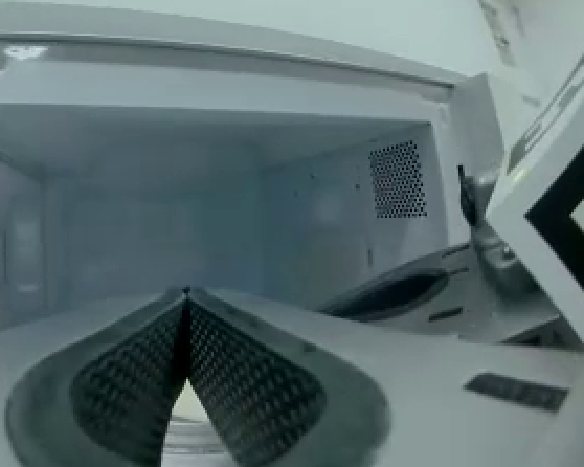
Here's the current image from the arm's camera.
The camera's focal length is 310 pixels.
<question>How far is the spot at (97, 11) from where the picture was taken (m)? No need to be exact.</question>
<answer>It's 0.57 m away.</answer>
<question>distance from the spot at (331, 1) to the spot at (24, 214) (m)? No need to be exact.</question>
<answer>Straight line: 1.26 m.</answer>
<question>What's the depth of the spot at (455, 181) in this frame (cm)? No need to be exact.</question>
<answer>The depth is 24 cm.</answer>
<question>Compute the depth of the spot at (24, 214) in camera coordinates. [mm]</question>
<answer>243 mm from the camera.</answer>
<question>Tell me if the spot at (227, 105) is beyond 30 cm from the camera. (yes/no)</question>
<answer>no</answer>
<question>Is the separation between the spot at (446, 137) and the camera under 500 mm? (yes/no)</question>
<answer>yes</answer>
